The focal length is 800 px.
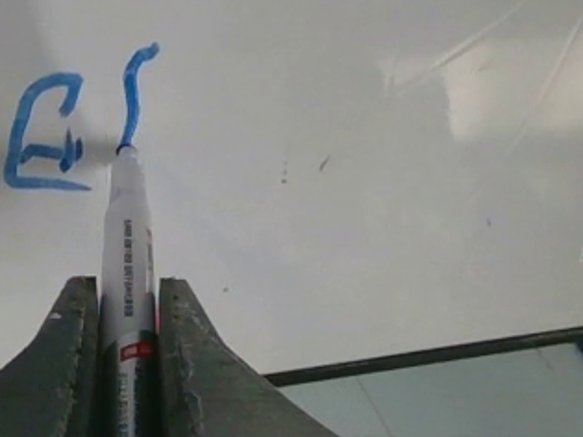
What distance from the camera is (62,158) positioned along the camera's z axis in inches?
7.90

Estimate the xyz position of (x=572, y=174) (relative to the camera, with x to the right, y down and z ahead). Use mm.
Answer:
(78, -13, 244)

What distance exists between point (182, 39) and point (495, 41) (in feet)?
0.266

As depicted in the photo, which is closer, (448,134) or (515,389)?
(448,134)

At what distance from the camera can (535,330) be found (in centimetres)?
26.9

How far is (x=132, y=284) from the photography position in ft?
0.435

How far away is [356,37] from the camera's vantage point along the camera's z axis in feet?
0.673

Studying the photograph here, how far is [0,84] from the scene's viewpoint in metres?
0.186

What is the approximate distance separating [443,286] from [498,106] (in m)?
0.058

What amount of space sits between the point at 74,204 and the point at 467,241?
115 millimetres

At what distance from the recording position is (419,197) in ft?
0.769

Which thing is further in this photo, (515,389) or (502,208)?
(515,389)

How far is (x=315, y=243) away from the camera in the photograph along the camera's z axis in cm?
23.4

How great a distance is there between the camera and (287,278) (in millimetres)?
238

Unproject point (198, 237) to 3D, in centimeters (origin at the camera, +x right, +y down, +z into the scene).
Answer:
(-2.7, 0.5, 22.3)

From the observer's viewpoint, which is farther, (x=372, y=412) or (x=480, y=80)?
(x=372, y=412)
